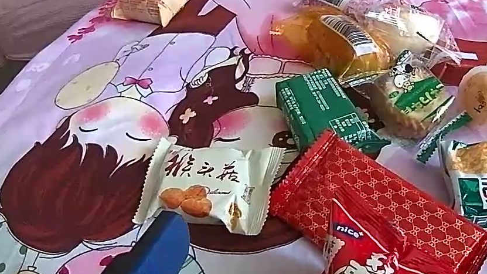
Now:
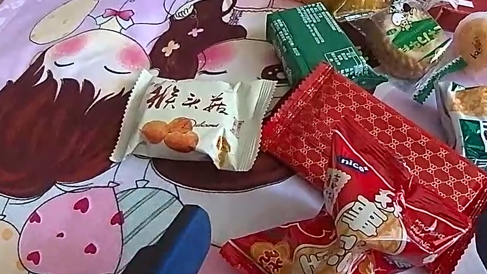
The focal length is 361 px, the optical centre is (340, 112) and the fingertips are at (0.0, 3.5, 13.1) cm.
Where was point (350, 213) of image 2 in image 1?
out of view
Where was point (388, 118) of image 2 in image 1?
[388, 182]
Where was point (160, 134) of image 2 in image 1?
[177, 200]
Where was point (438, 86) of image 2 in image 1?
[440, 145]
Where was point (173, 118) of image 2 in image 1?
[189, 186]
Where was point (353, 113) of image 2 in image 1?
[354, 179]
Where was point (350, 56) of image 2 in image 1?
[353, 122]
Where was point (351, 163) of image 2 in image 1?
[346, 230]
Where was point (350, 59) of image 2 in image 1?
[353, 125]
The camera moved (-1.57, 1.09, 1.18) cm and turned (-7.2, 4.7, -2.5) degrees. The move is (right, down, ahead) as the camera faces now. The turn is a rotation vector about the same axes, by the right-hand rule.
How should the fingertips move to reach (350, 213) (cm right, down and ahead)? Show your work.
In image 1: out of view, so can't triangulate
Depth: about 12.2 cm
Right of the camera = (x - centre x) * depth / focal length = (350 - 340) * 12.2 / 361 = 0.3 cm
Down from the camera = (y - centre y) * depth / focal length = (213 - 112) * 12.2 / 361 = 3.4 cm
Offset = (right, down, depth) - fingertips = (0.3, 3.4, 12.2) - (0.0, 3.5, 13.1) = (0.3, -0.1, -0.9) cm
Between the fingers? yes
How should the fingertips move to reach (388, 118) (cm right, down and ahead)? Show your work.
In image 1: (388, 182)
Lens distortion: small
Without the rotation = (388, 182) rotated by (7.2, -4.7, 2.5) degrees = (356, 137)
Disparity in x = 356 - 388 = -32 px
Pixels from centre = 356 - 340 = 16 px
Depth = (focal length * move right - pixels from centre * move ahead) / disparity = (361 * (-1.57) - 16 * 1.18) / (-32) = (-566.77 - 18.88) / (-32) = -585.65 / (-32) = 18.3 cm
Right of the camera = (x - centre x) * depth / focal length = (388 - 340) * 18.3 / 361 = 2.4 cm
Down from the camera = (y - centre y) * depth / focal length = (118 - 112) * 18.3 / 361 = 0.3 cm
Offset = (right, down, depth) - fingertips = (2.4, 0.3, 18.3) - (0.0, 3.5, 13.1) = (2.4, -3.2, 5.2) cm
Between the fingers? no
